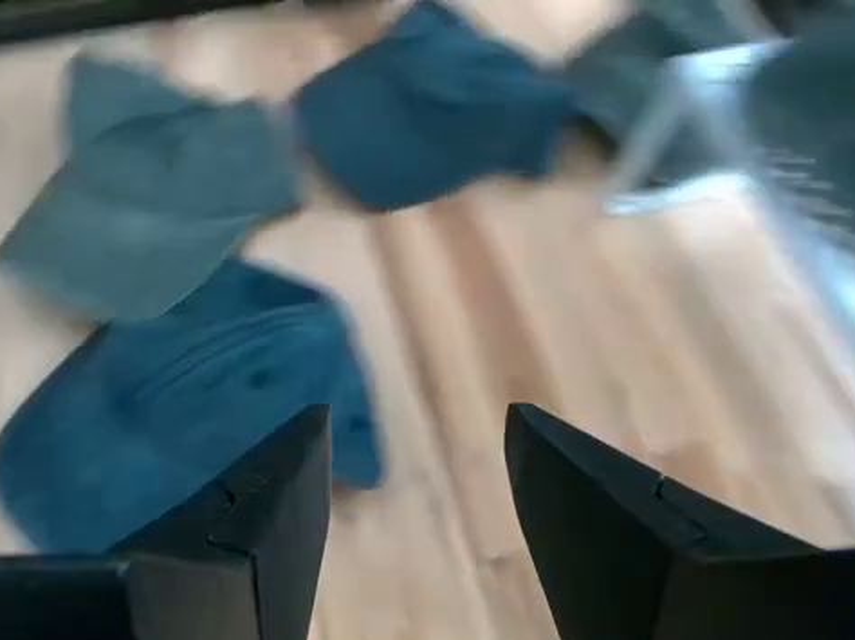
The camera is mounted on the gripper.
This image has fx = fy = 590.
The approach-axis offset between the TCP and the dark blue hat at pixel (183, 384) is 19.4 cm.
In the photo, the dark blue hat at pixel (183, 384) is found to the left of the gripper.
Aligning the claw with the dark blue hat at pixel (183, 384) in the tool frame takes 11.5 cm to the left and 8.9 cm down.
